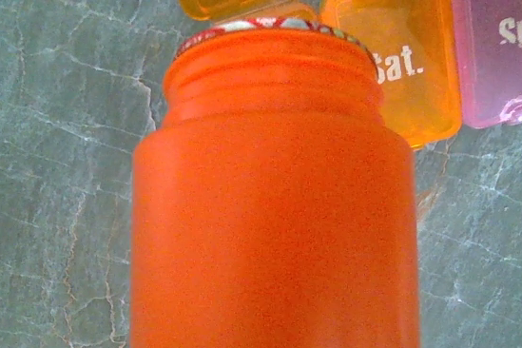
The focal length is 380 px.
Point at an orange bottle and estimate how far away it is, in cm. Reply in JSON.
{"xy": [275, 267], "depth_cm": 5.4}
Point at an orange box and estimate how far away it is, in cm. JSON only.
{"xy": [405, 80], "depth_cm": 8.8}
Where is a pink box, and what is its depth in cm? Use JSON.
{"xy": [517, 57], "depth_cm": 8.5}
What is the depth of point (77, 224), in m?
0.128
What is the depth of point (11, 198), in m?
0.126
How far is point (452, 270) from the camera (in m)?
0.128
